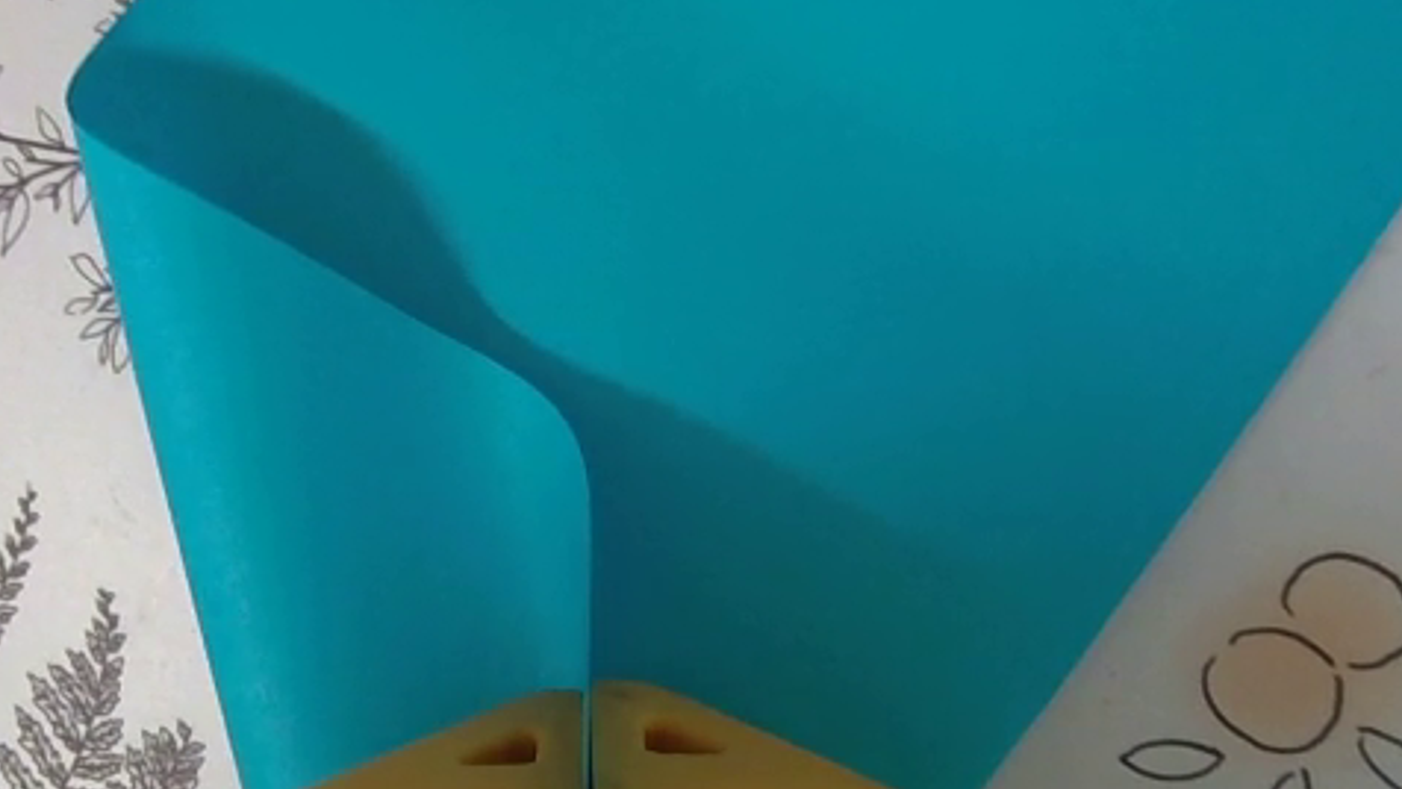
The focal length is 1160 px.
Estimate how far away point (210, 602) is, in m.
0.107
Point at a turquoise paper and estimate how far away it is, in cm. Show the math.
Pixel: (740, 136)
Opposite edges: (101, 214), (1388, 214)
Size in pixels = 1388 - 101 = 1287 px
Actual size ≈ 10.8 cm
Depth = focal length * actual size / size in pixels = 1160 * 10.8 / 1287 = 9.7 cm
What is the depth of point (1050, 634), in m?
0.089
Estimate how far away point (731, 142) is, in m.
0.094
